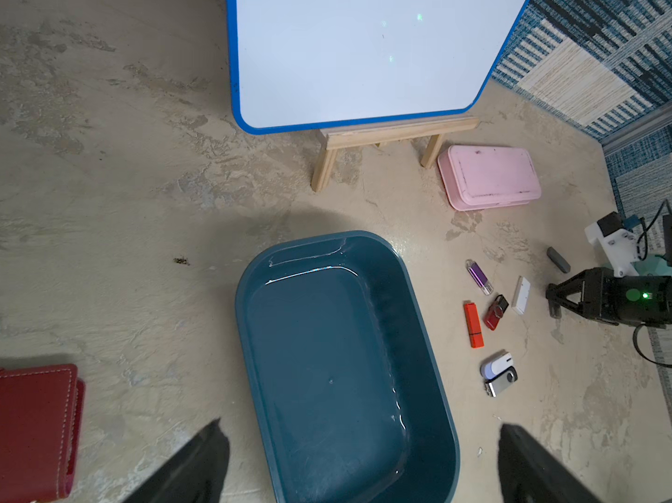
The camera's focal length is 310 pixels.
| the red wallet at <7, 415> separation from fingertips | 249 millimetres |
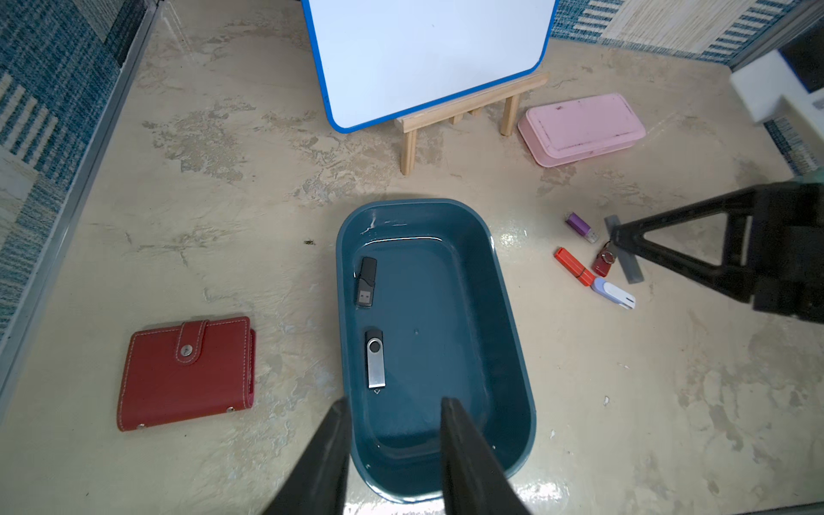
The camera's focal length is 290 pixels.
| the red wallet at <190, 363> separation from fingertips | 257 millimetres |
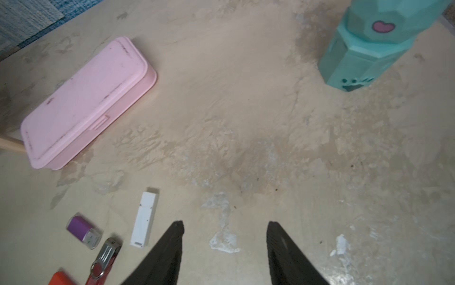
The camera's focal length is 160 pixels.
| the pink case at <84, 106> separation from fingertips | 249 millimetres |
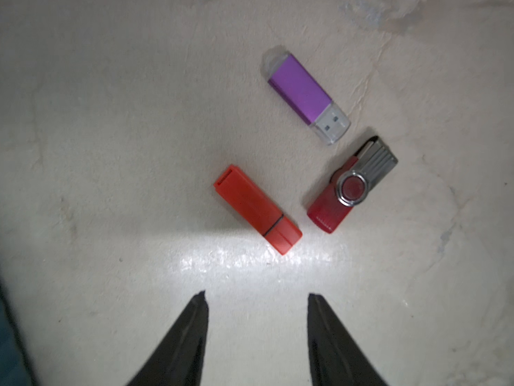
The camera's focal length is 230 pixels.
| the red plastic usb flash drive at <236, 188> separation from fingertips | 54 millimetres |
